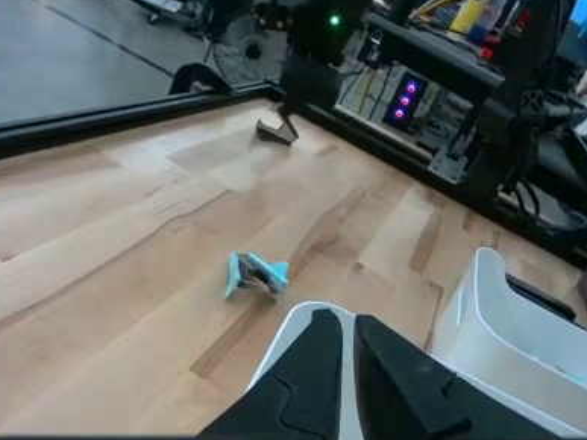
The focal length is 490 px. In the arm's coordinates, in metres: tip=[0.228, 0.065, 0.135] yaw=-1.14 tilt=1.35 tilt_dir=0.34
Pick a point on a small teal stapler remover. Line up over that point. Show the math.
Small teal stapler remover: at (254, 273)
Spot straight below the gripper: below the picture
Error right in the picture ≈ 0.008 m
Error up in the picture ≈ 0.220 m
Picture right, in the arm's axes = (cos(yaw), sin(yaw)) = (cos(-1.14), sin(-1.14)) = (0.418, -0.909)
Picture up, in the arm's axes = (-sin(yaw), cos(yaw)) = (0.909, 0.418)
Move = error right × picture right + error up × picture up = 0.008 × (0.418, -0.909) + 0.220 × (0.909, 0.418) = (0.203, 0.085) m
New position = tip + move = (0.228, 0.065) + (0.203, 0.085) = (0.431, 0.150) m
Length of the move = √(0.203² + 0.085²) = 0.220 m
Already lined up (within 0.02 m)? 0.220 ≥ 0.02, so no
